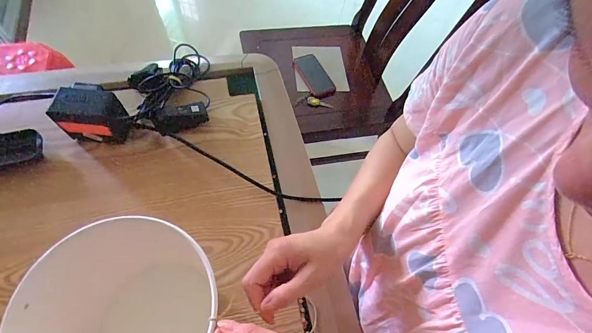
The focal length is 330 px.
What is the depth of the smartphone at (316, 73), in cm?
99.8
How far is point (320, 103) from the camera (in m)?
0.99
